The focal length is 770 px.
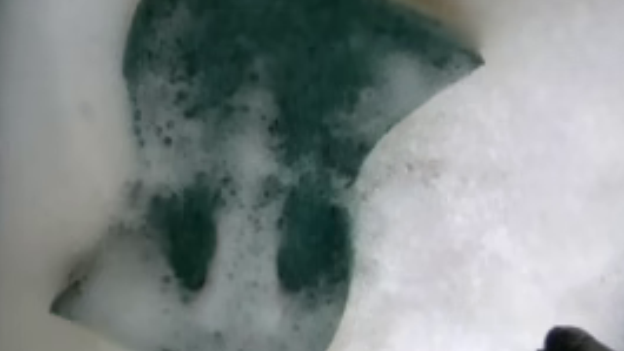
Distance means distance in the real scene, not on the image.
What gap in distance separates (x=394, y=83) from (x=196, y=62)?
4.9 cm

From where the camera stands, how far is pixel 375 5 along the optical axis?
18.2 cm

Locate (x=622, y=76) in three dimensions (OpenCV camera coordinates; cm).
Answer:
(7.6, -2.5, 19.6)

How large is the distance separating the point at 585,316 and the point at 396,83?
0.09 m

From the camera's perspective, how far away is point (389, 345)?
0.24m

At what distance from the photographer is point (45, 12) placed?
19.4 centimetres

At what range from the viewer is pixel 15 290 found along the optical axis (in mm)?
236

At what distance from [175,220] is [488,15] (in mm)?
98

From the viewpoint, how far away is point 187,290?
0.22 metres

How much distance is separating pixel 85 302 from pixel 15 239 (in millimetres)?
29

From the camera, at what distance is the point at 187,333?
0.23 m

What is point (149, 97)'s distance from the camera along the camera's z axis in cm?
19.5

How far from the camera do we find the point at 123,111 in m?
0.20

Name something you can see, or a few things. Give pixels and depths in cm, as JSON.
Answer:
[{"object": "sponge", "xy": [269, 151], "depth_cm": 19.9}]

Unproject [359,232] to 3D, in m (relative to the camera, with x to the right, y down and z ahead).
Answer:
(0.012, 0.015, 0.218)
